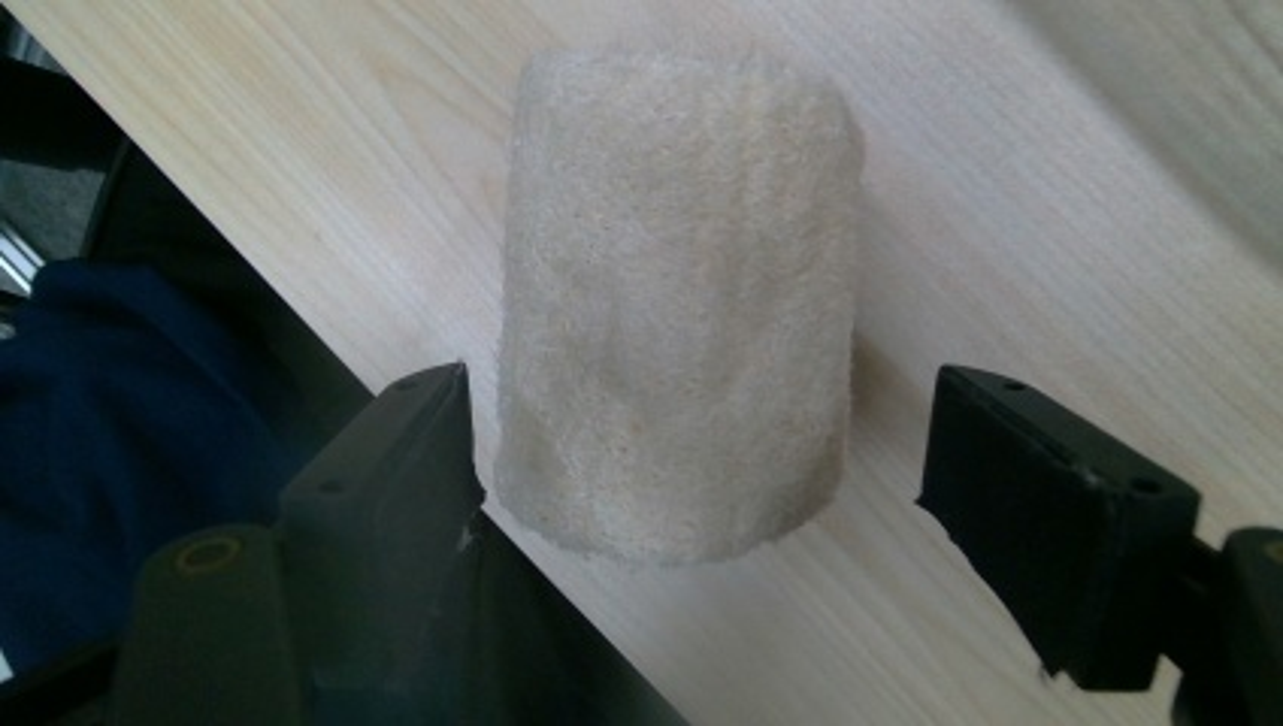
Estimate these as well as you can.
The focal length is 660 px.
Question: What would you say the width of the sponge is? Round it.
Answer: 6 cm

